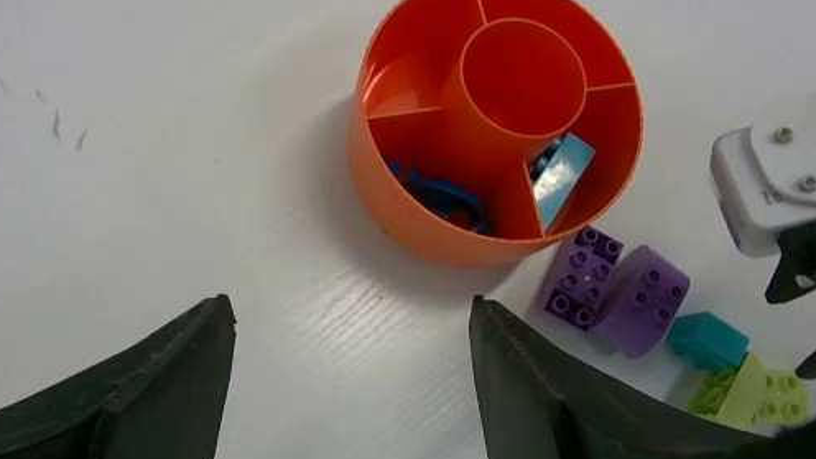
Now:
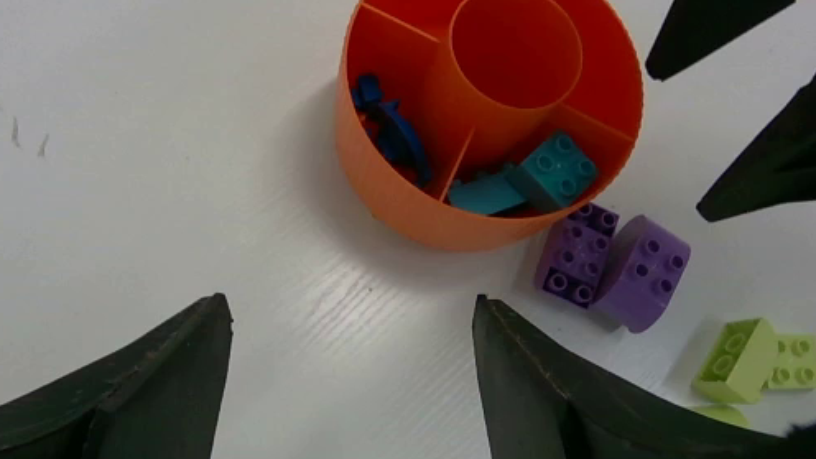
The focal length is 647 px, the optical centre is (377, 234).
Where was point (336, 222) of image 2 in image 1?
[351, 233]
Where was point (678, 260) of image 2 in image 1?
[677, 291]
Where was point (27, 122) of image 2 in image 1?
[65, 117]
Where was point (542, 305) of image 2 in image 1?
[543, 323]
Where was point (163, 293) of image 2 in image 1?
[183, 288]
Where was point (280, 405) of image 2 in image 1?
[287, 403]
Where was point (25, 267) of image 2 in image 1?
[54, 254]
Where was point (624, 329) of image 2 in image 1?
[621, 354]
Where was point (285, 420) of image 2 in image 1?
[291, 418]
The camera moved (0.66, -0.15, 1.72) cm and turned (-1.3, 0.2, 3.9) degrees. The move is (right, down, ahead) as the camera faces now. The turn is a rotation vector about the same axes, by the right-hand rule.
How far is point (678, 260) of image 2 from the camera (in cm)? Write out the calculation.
Same point in image 1: (677, 291)
Lens distortion: small
Without the rotation = (677, 291) rotated by (1.3, -0.2, -3.9) degrees = (677, 256)
Disparity in y = 256 - 260 = -4 px, too small to triangulate
Estimated depth ≈ 35.7 cm
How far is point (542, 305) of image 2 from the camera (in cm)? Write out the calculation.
Same point in image 1: (543, 323)
Lens distortion: small
Without the rotation = (543, 323) rotated by (1.3, -0.2, -3.9) degrees = (545, 297)
Disparity in y = 297 - 305 = -8 px, too small to triangulate
Estimated depth ≈ 37.9 cm
